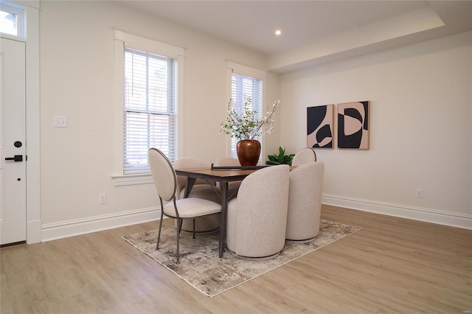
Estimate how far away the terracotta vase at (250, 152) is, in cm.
306.8
